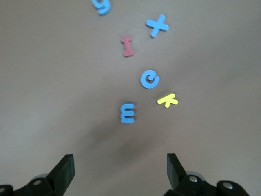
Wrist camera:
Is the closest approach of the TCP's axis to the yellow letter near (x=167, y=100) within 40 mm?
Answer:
no
